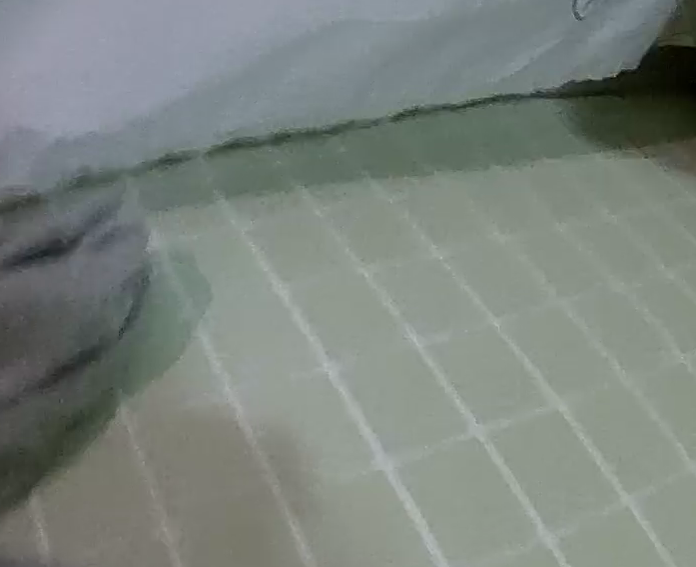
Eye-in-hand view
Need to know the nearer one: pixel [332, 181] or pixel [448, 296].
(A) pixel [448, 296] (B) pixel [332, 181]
A
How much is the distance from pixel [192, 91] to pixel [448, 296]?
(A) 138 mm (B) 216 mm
A
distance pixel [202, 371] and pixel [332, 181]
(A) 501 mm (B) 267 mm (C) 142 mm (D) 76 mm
C
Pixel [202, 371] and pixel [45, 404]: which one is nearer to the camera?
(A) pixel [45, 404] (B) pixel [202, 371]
A
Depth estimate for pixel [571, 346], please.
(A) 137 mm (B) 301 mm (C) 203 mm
B
